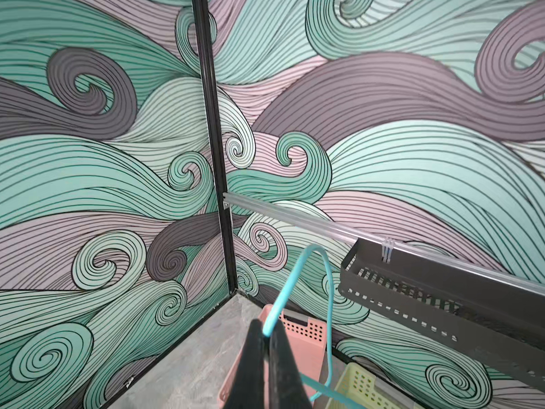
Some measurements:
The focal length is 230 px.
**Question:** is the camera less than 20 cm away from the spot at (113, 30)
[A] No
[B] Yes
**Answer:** [A] No

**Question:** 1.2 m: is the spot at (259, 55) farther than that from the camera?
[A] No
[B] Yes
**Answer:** [A] No

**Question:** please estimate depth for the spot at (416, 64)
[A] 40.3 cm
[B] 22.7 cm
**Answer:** [A] 40.3 cm

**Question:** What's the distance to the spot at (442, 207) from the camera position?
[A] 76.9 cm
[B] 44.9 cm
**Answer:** [B] 44.9 cm

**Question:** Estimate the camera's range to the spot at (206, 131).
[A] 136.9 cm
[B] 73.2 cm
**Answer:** [B] 73.2 cm

